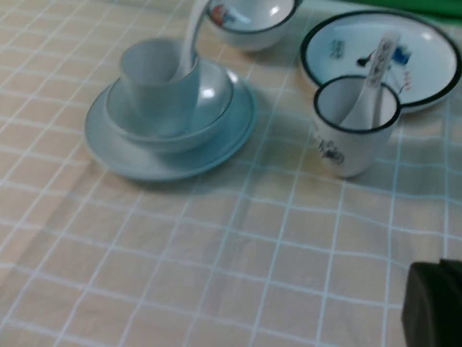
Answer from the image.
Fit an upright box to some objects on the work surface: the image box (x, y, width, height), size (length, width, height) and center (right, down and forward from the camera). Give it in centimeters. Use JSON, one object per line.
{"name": "white cup with black rim", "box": [313, 75, 88, 103], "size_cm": [7.6, 7.4, 7.5], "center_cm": [11.4, -3.7, 40.8]}

